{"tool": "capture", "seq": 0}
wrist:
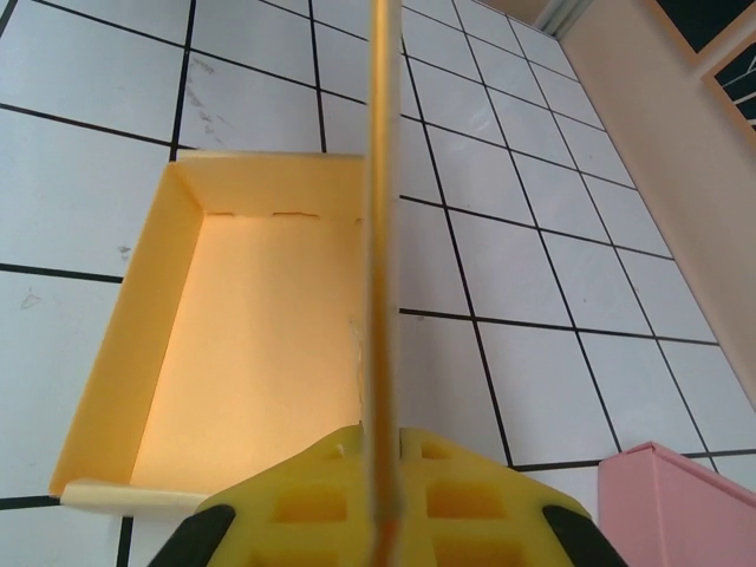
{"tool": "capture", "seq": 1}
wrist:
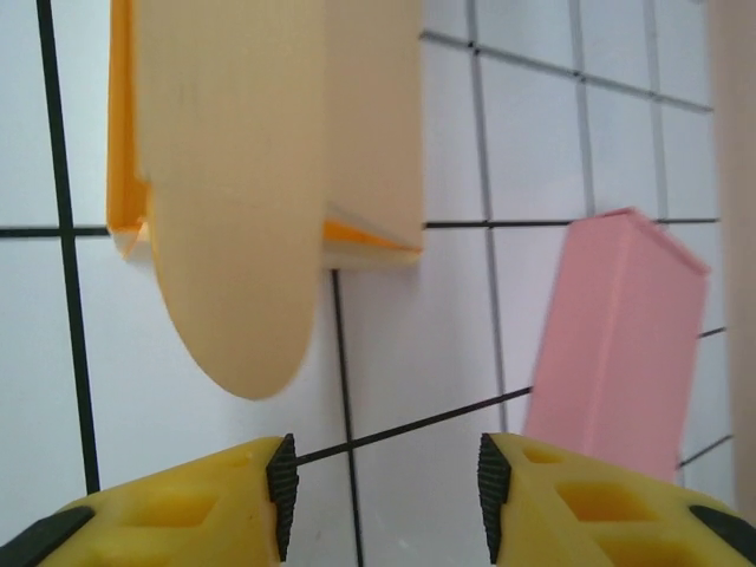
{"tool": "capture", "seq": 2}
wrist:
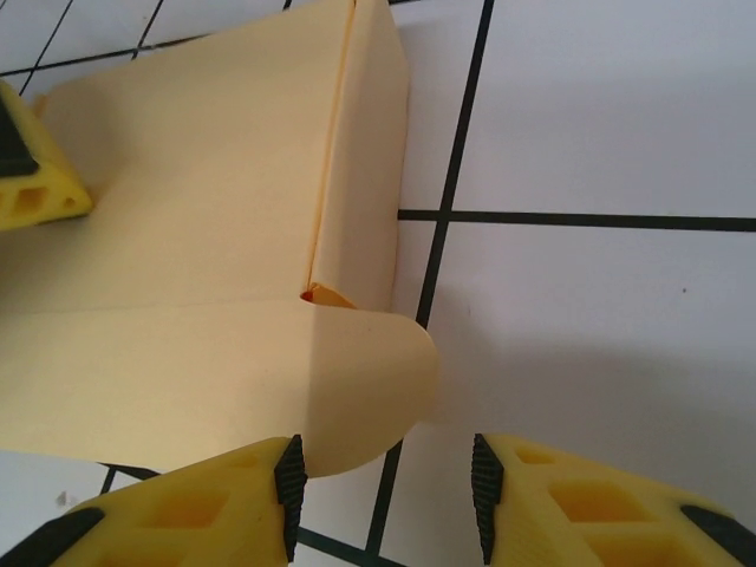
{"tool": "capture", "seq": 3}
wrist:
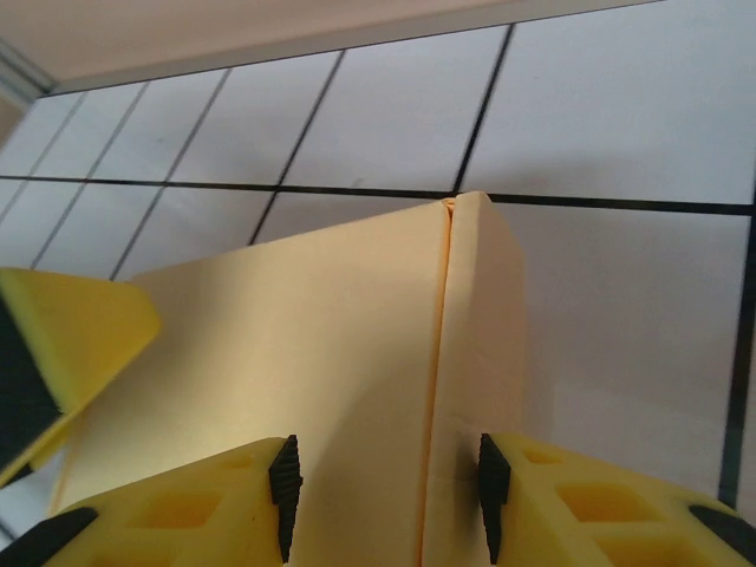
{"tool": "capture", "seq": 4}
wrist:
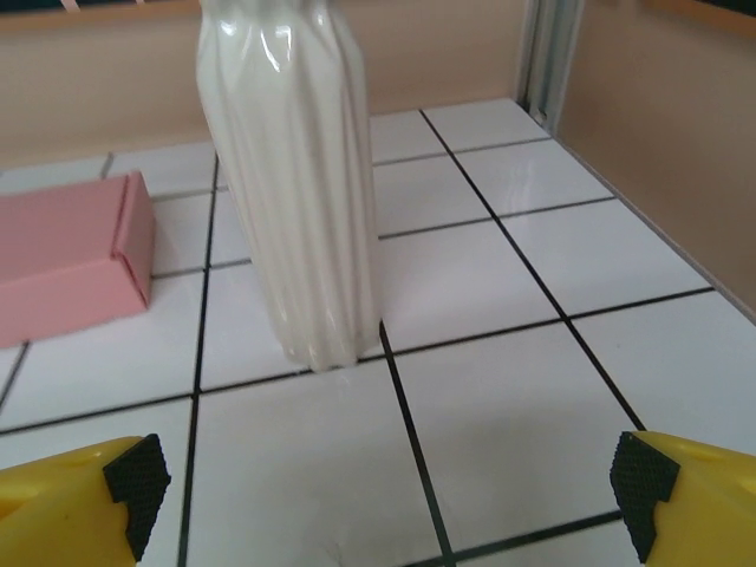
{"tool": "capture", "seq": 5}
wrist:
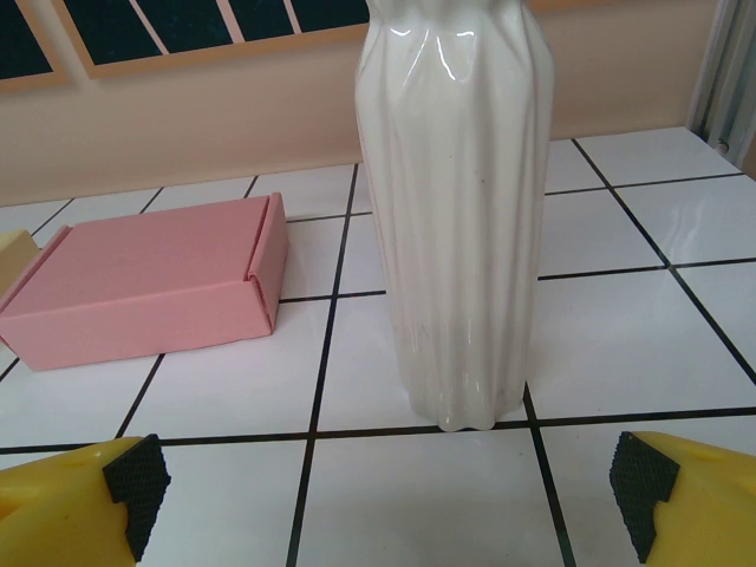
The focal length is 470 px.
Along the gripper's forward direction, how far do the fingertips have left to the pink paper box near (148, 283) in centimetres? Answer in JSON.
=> {"value_cm": 16.4}
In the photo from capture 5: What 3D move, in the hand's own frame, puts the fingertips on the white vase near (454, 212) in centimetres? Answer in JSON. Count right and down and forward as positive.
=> {"right_cm": 2.0, "down_cm": -3.1, "forward_cm": 6.4}
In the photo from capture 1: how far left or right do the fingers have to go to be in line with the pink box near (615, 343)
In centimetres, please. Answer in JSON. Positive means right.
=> {"right_cm": 12.9}
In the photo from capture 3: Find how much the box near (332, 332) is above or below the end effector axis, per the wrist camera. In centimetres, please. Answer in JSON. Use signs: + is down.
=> {"down_cm": -1.3}
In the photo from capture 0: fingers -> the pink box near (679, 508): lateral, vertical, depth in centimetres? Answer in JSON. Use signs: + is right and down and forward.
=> {"right_cm": 16.7, "down_cm": 15.3, "forward_cm": 10.9}
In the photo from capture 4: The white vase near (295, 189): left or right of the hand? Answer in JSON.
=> {"value": "left"}
